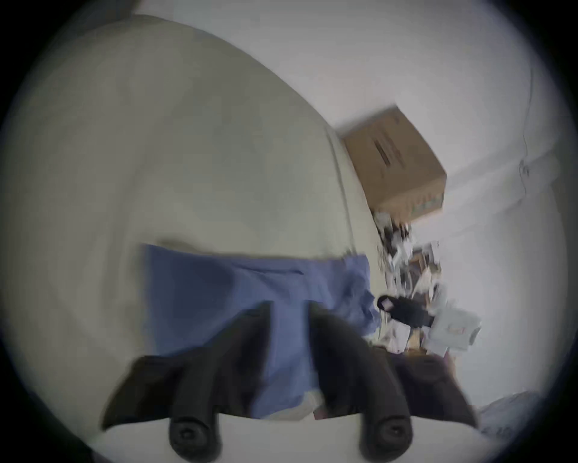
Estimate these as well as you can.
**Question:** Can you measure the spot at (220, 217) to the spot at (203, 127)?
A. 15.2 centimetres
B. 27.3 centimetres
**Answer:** A

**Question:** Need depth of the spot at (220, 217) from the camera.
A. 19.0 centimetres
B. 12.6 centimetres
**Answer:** A

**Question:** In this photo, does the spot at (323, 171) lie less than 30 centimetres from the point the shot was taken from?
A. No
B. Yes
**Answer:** A

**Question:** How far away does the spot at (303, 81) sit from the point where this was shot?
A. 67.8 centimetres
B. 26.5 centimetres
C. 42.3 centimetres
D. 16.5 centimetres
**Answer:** A

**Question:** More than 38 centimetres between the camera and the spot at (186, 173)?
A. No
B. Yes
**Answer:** A

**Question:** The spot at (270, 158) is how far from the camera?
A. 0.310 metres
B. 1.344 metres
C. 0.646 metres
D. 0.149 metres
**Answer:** A

